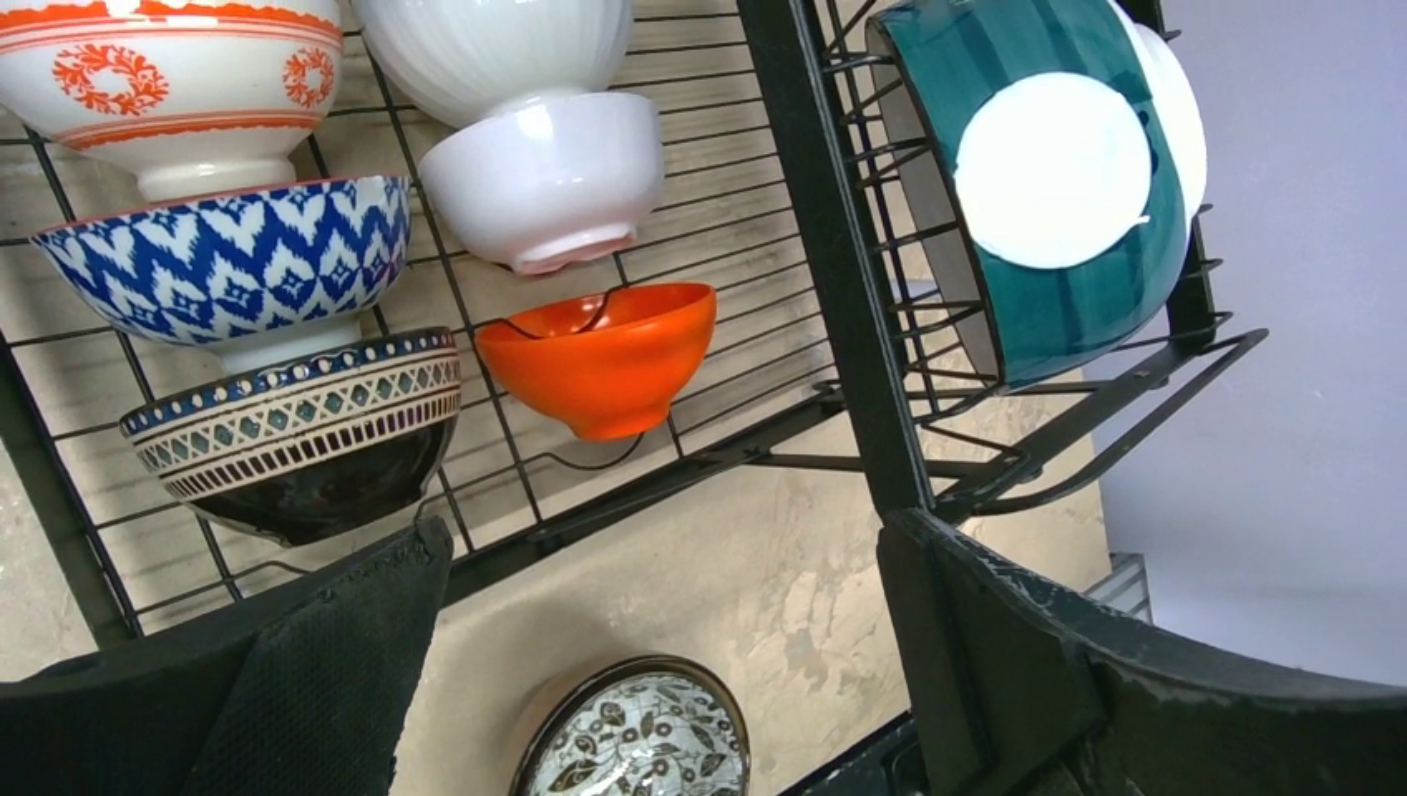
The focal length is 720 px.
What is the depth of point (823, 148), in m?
0.171
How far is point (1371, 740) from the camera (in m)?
0.047
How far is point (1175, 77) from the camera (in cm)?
16.4
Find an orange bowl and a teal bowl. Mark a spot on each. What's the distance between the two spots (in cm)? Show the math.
Orange bowl: at (603, 372), depth ≈ 29.3 cm
Teal bowl: at (1057, 173), depth ≈ 15.7 cm
Gap across the image ≈ 12.8 cm
Depth gap = 29.3 - 15.7 = 13.6 cm
Total distance = sqrt(gap across the image^2 + depth gap^2) = sqrt(12.8^2 + 13.6^2) = 18.7 cm
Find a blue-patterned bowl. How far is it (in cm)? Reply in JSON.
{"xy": [241, 274], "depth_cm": 21.5}
